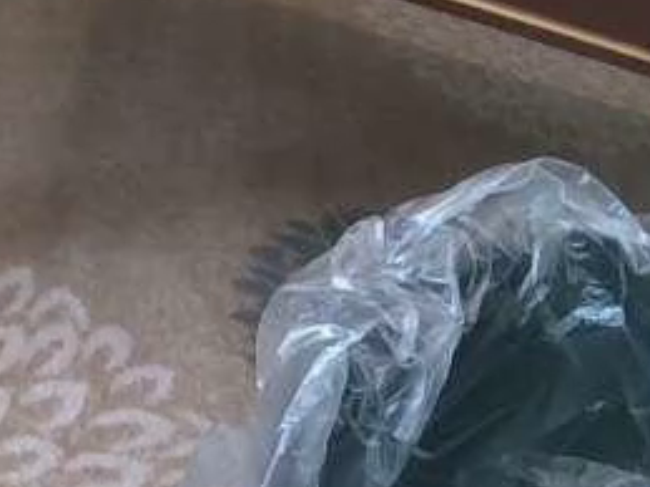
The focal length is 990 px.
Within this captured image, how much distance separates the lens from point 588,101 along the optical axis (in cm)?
137.7

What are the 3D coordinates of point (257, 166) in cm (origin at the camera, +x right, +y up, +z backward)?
(-6.8, 7.3, -96.8)

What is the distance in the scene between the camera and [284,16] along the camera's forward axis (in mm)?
1244

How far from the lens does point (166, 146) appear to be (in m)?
0.938

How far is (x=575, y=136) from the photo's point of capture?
4.203ft

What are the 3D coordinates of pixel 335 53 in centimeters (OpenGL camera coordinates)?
(0.8, 22.4, -121.6)

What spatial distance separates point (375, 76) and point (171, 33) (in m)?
0.250

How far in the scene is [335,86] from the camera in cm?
115.3

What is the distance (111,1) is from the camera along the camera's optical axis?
111.6 centimetres

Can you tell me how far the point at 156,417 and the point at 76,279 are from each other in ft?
0.466

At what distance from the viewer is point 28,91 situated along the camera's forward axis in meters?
0.923

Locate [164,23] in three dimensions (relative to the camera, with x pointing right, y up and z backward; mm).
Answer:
(-182, 245, -1123)

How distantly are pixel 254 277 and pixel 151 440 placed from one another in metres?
0.213

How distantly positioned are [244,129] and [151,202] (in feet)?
0.594

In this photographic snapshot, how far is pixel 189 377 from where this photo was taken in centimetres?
72.1

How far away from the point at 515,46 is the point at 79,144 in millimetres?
748

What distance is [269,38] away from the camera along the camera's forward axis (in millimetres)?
1183
